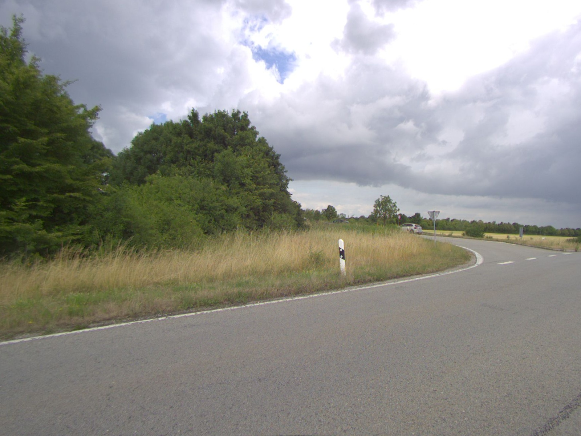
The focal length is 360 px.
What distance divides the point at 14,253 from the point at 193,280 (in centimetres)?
556

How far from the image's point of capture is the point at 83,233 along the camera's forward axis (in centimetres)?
1138

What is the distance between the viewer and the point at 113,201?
12.3m

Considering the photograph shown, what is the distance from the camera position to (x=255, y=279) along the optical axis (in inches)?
328

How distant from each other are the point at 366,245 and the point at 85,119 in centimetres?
1141

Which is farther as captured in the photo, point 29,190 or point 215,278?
point 29,190

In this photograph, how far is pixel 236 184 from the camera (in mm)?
23942

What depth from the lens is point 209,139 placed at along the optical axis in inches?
1085

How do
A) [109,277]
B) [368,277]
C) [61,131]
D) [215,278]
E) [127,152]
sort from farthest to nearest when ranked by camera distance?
[127,152] > [61,131] > [368,277] > [215,278] > [109,277]

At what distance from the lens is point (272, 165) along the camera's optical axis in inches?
1204

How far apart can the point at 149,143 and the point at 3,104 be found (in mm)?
22567

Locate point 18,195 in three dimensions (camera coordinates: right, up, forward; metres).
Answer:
(-8.04, 0.65, 10.79)

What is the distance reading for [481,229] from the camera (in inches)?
2045

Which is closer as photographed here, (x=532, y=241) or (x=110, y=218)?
(x=110, y=218)

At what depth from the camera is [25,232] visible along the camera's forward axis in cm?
981

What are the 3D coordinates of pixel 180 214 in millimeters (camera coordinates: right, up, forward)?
(-4564, 154, 14928)

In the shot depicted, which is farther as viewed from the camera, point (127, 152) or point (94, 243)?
point (127, 152)

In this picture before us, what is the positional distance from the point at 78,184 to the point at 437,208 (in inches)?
817

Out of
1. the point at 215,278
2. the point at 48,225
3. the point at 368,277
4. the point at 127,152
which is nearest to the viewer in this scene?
the point at 215,278

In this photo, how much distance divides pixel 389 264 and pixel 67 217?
34.3 ft

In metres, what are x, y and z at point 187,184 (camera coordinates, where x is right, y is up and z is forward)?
(-6.00, 1.91, 21.08)

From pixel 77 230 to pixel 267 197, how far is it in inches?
634

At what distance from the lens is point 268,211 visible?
2654 cm
